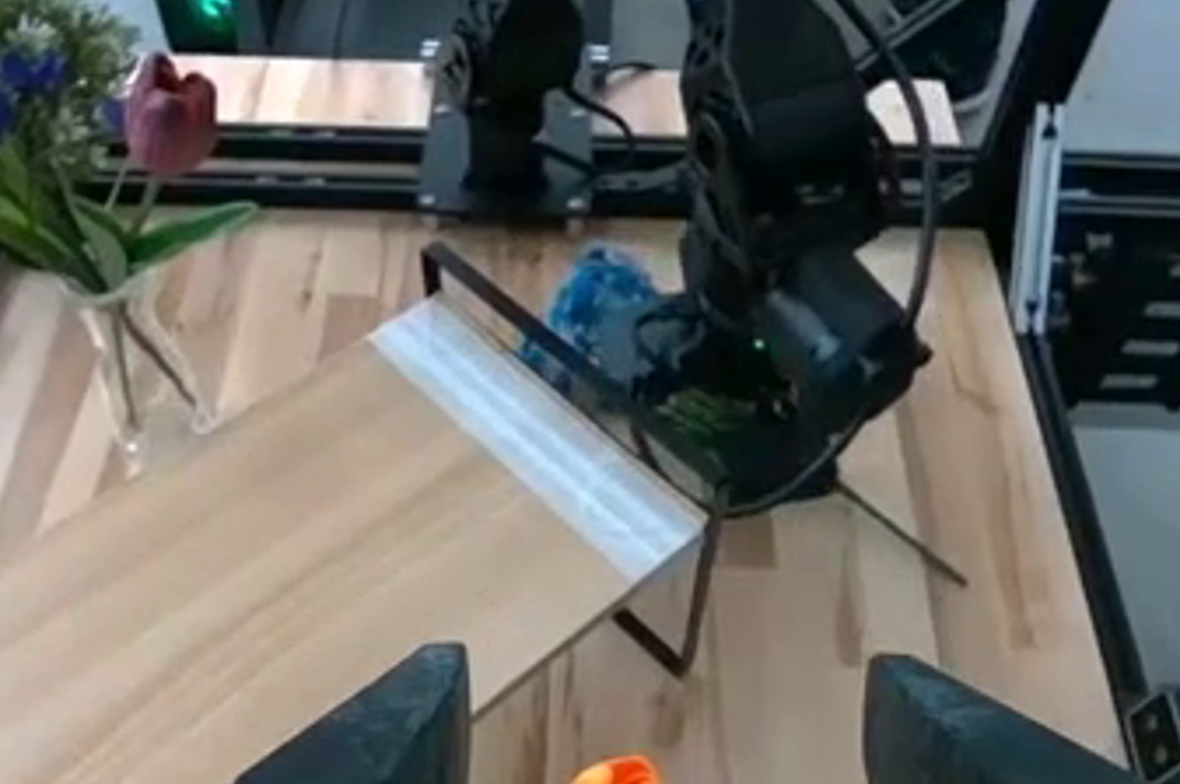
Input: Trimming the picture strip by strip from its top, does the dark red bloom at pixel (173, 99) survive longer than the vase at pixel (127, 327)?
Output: no
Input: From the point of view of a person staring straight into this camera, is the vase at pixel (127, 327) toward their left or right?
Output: right
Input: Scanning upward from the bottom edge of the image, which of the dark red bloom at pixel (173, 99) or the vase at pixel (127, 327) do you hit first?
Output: the vase
